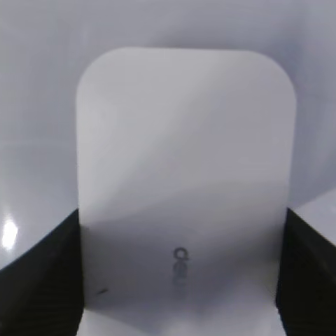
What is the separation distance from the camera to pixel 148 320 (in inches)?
4.28

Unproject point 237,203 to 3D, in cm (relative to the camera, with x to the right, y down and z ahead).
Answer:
(2.0, 1.0, 9.8)

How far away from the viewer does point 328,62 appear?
0.400 ft

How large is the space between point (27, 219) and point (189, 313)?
8.3cm

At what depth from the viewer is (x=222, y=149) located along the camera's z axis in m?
0.095

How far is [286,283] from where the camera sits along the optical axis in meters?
0.101

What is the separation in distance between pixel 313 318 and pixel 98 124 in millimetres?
73

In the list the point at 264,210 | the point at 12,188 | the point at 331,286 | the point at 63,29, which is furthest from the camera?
the point at 12,188

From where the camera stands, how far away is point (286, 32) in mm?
119

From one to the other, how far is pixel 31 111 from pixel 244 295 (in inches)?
3.97

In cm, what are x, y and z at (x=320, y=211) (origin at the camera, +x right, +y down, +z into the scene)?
(6.3, 1.8, 14.1)

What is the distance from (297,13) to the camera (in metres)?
0.116

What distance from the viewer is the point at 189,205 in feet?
0.324

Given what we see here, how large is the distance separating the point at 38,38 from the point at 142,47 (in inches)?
1.46

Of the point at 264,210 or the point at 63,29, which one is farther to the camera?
the point at 63,29

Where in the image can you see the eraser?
(185, 174)

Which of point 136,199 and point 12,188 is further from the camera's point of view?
point 12,188

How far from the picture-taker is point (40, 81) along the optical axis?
0.130 m
